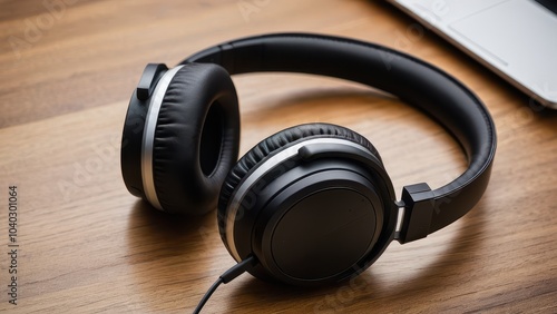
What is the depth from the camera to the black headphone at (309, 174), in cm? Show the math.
Edge pixels: (120, 155), (495, 155)
Actual size parallel to the image plane ≈ 18.3 cm
Size in pixels = 495 - 120 = 375 px
Focal length ≈ 1640 px
Distance = focal length · actual size / size in pixels = 1640 · 18.3 / 375 = 80.0 cm
